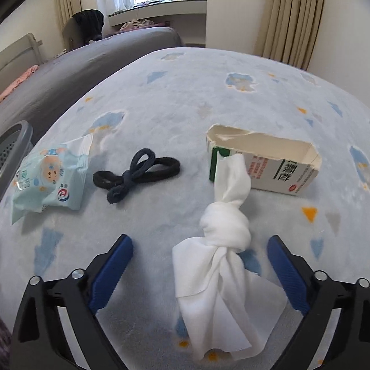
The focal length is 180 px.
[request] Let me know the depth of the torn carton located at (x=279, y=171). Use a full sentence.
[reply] The z-distance from the camera to the torn carton located at (x=279, y=171) is 4.3 in.
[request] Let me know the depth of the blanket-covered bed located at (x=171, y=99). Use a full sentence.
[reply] The z-distance from the camera to the blanket-covered bed located at (x=171, y=99) is 8.2 in.
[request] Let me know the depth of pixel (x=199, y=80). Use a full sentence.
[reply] The z-distance from the camera to pixel (x=199, y=80) is 9.5 in.
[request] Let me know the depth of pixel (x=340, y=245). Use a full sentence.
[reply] The z-distance from the camera to pixel (x=340, y=245) is 3.7 in.
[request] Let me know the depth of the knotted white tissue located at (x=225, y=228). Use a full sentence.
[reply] The z-distance from the camera to the knotted white tissue located at (x=225, y=228) is 3.6 in.
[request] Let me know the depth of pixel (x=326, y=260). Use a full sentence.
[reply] The z-distance from the camera to pixel (x=326, y=260) is 3.6 in.
